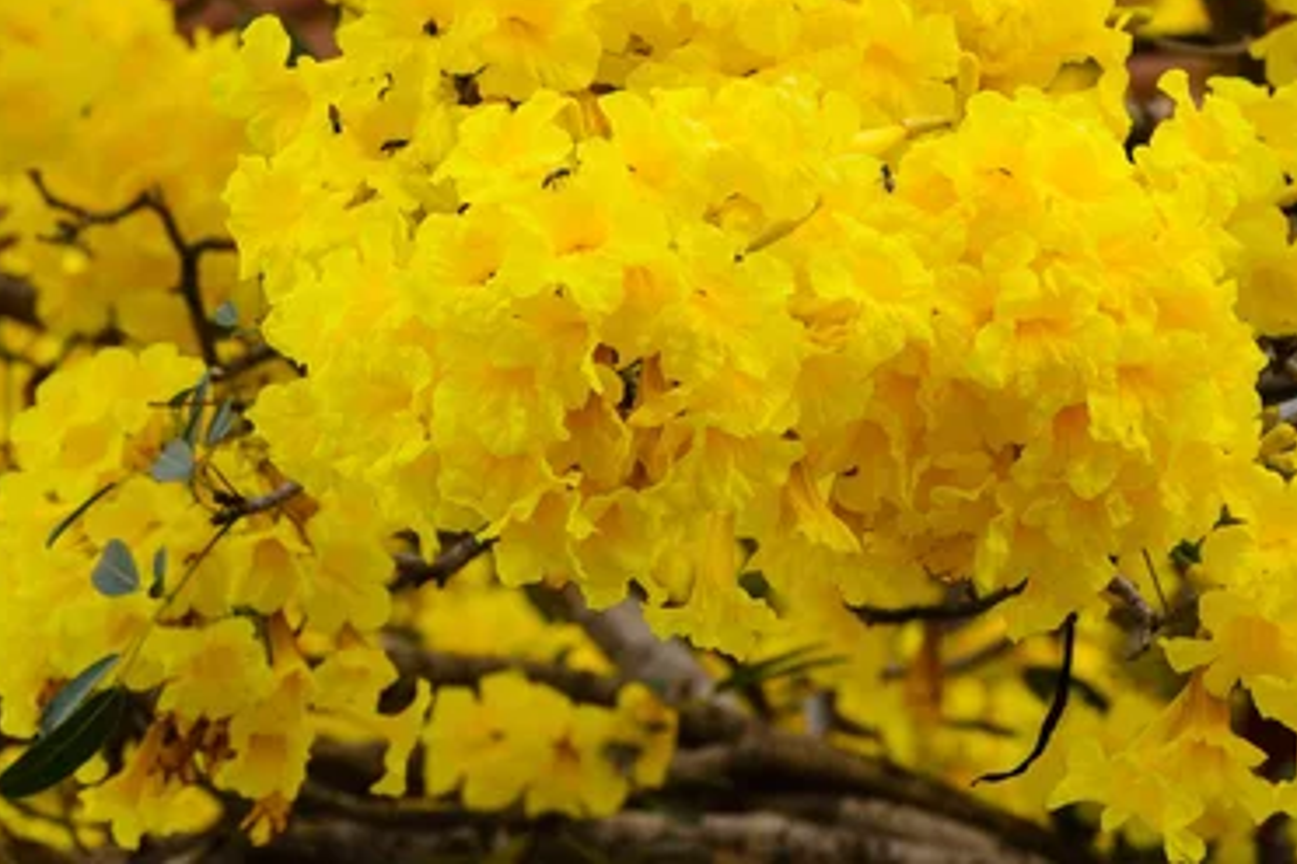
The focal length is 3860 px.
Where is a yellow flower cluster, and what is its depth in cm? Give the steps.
Location: (739, 225)
Endpoints: (249, 57), (1249, 407)
Apparent size = √((1249 - 249)² + (407 - 57)²) = 1059 px
Real size ≈ 29.3 cm
Depth = focal length · real size / apparent size = 3860 · 29.3 / 1059 = 106.8 cm
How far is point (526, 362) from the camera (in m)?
1.018
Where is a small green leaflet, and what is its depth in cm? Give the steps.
Location: (64, 746)
Endpoints: (1, 792), (127, 694)
Apparent size = √((127 - 1)² + (792 - 694)²) = 160 px
Real size ≈ 5.3 cm
Depth = focal length · real size / apparent size = 3860 · 5.3 / 160 = 127.9 cm
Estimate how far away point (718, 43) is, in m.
1.127
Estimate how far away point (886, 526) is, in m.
1.105
